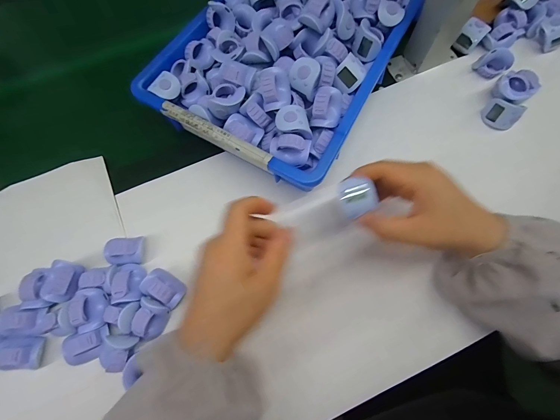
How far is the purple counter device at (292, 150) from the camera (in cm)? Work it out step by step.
Edges: (271, 141), (309, 155)
Actual size ≈ 4.1 cm
Size in the image = √((309 - 271)² + (155 - 141)²) = 40 px
Focal length ≈ 290 px
Distance from the camera = focal length · actual size / size in the image = 290 · 4.1 / 40 = 29.7 cm
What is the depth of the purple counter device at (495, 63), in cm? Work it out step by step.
Edges: (476, 72), (511, 52)
Actual size ≈ 5.3 cm
Size in the image = √((511 - 476)² + (72 - 52)²) = 40 px
Distance from the camera = focal length · actual size / size in the image = 290 · 5.3 / 40 = 38.4 cm
